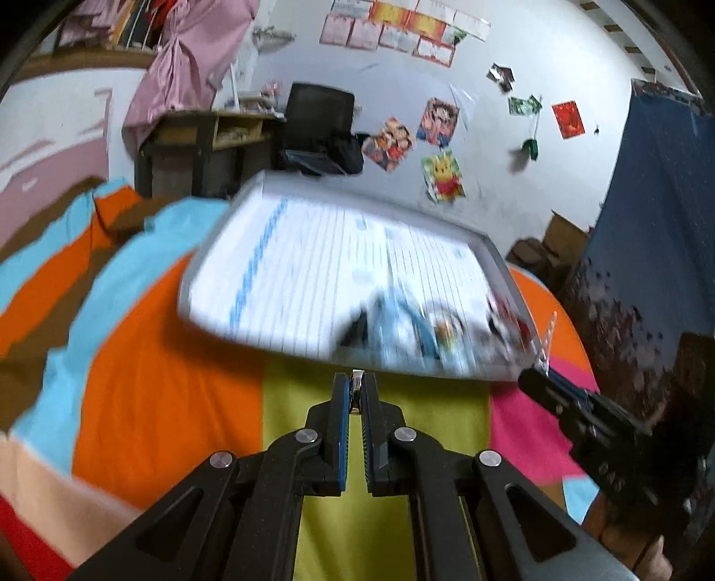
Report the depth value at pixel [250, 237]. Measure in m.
0.274 m
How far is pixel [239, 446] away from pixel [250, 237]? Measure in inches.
8.1 in
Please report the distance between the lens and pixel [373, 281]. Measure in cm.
28.2 cm
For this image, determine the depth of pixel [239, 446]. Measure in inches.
6.8 in
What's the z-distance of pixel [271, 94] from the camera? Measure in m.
1.422 m
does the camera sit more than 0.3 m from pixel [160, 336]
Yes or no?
no
